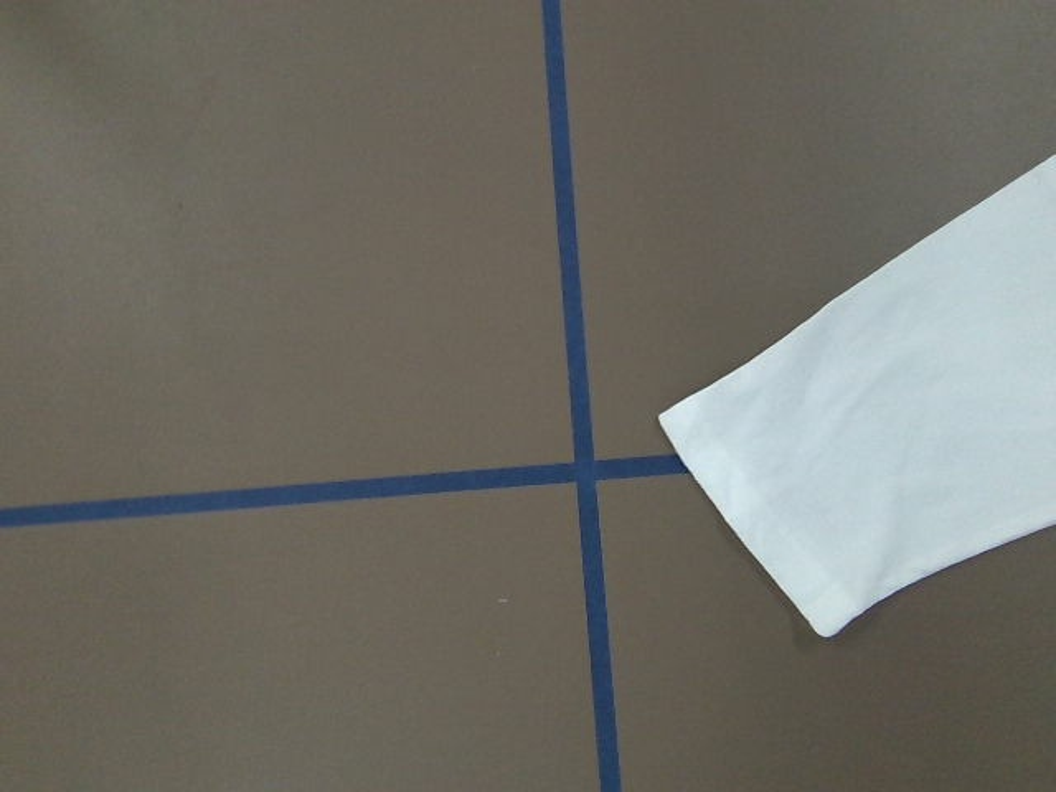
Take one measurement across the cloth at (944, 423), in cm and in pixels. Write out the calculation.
Actual size ≈ 14.1 cm
Edges: (854, 287), (1018, 536)
Apparent size = √((1018 − 854)² + (536 − 287)²) = 298 px
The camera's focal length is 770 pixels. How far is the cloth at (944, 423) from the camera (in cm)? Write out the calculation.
Distance = focal length × actual size ÷ apparent size = 770 × 14.1 ÷ 298 = 36.4 cm
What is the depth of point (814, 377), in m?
0.376
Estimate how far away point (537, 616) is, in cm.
37.3
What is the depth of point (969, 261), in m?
0.379
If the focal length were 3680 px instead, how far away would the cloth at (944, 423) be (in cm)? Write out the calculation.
Distance = focal length × actual size ÷ apparent size = 3680 × 14.1 ÷ 298 = 174.1 cm
